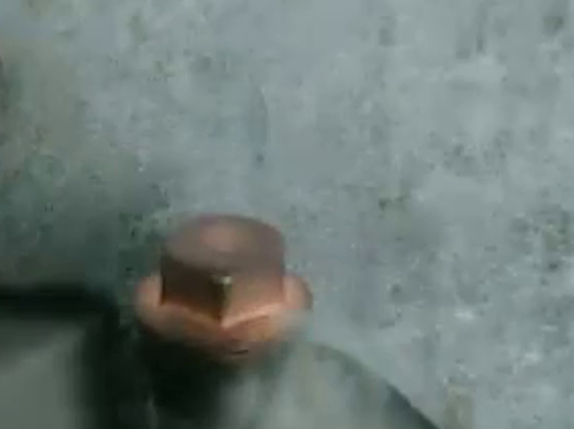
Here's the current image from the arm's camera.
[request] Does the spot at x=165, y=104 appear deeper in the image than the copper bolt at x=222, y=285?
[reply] Yes.
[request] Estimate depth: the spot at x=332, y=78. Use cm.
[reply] Its depth is about 18.4 centimetres.
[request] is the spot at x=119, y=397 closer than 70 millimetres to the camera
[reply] No.
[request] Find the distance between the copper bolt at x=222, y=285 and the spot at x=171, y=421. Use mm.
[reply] 19 millimetres or so.
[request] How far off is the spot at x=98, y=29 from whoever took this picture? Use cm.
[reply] Around 18.9 centimetres.
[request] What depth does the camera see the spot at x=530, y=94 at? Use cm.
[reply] 18.3 centimetres from the camera.
